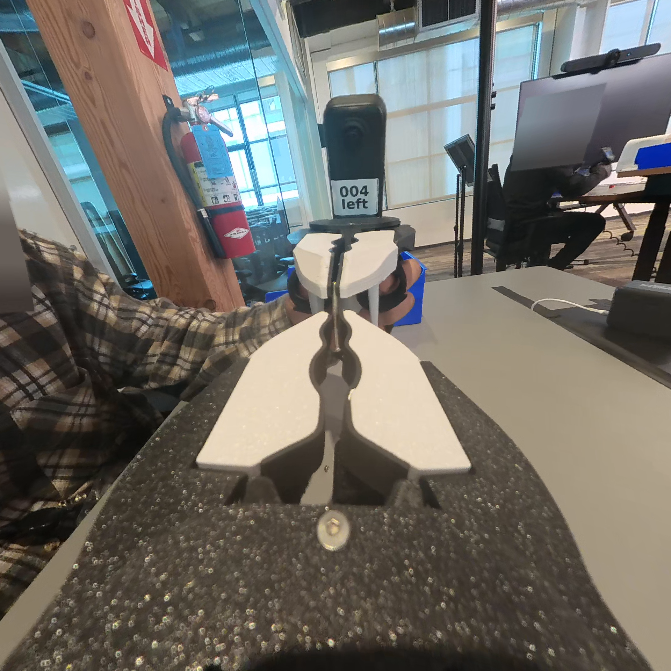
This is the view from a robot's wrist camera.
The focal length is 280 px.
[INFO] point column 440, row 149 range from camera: 14.6 feet.
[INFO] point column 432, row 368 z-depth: 0.3 feet.
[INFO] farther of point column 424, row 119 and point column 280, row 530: Point column 424, row 119.
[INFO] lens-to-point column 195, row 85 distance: 11.6 feet.
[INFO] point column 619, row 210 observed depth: 11.4 feet.
